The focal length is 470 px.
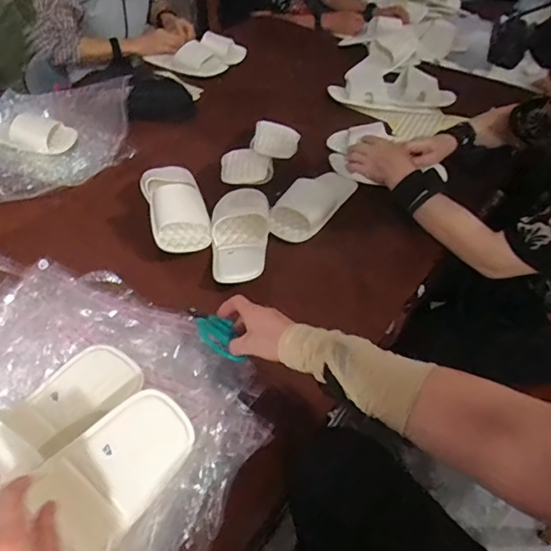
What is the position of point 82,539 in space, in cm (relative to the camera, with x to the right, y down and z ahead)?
(-17.4, 23.7, 42.1)

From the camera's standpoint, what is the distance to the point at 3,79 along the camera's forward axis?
2168mm

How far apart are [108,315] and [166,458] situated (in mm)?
231

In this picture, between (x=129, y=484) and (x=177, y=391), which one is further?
(x=177, y=391)

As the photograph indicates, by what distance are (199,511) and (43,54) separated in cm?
129.4

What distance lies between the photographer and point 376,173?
899mm

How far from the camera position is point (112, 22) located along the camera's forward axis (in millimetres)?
1324

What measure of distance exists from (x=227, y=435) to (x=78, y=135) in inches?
29.72

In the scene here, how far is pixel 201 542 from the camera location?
447mm

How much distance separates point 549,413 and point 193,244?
0.546 meters

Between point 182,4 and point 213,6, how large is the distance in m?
0.175

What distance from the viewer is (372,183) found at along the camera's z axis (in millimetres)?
920

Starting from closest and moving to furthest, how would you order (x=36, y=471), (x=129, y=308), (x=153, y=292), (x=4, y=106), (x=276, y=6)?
(x=36, y=471) → (x=129, y=308) → (x=153, y=292) → (x=4, y=106) → (x=276, y=6)

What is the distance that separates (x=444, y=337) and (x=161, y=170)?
2.489 feet

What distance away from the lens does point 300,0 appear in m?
2.319

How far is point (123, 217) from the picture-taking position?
0.830 metres

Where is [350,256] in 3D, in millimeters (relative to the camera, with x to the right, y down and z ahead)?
(132, -33, 829)

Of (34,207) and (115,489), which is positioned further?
(34,207)

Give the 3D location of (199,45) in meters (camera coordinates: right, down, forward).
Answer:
(-0.210, -0.632, 1.281)

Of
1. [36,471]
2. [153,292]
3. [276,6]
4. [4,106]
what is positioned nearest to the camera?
[36,471]

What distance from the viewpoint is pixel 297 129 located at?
3.470 ft

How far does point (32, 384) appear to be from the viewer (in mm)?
539

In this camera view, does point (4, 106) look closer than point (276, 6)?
Yes
